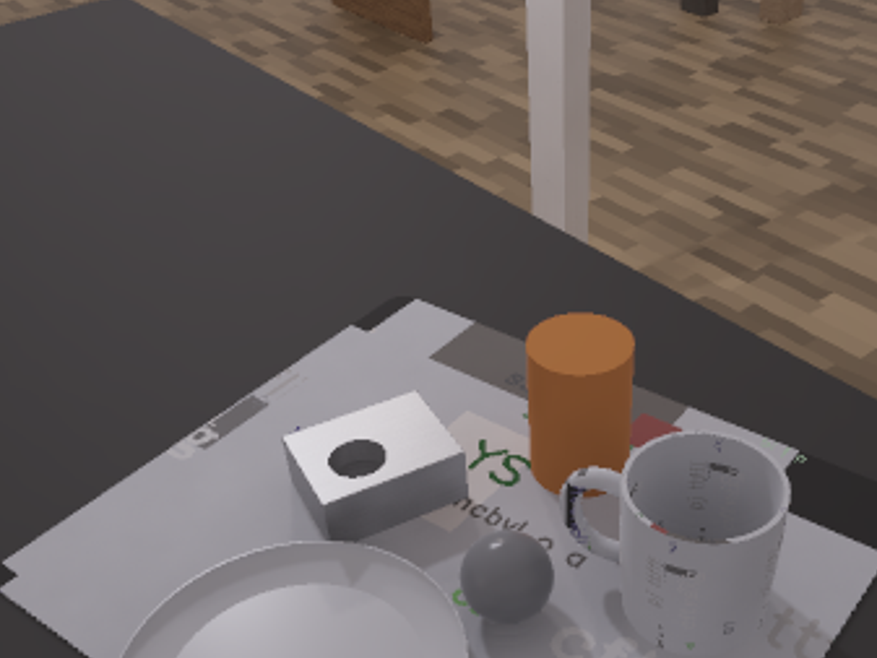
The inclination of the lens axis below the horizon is 34 degrees.
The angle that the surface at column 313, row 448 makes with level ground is 1 degree.
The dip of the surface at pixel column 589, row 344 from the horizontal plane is 0 degrees.
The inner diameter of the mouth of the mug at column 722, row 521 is 7 centimetres.
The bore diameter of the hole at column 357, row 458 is 3 centimetres.
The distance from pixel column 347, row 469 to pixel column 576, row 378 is 13 centimetres.
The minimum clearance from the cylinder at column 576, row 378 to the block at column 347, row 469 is 4 centimetres.
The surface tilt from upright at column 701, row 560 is 0 degrees.
